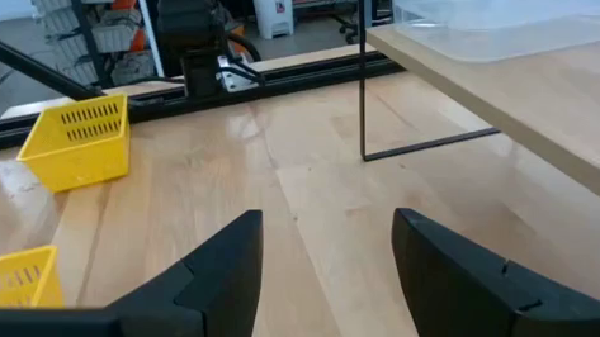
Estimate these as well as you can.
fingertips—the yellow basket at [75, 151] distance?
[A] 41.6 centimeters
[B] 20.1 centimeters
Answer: [A]
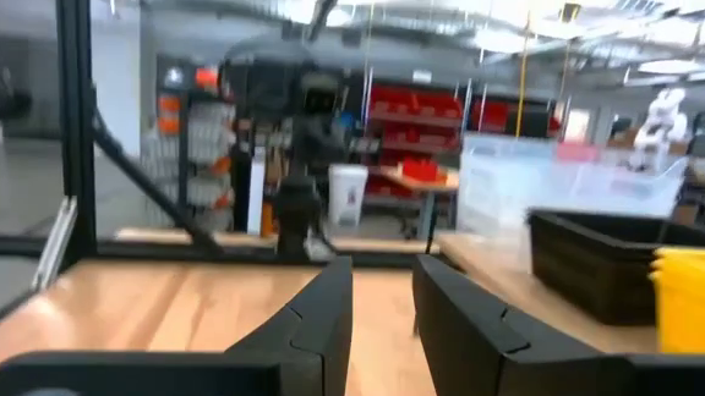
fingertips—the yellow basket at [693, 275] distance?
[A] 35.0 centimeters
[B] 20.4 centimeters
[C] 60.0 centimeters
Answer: [B]
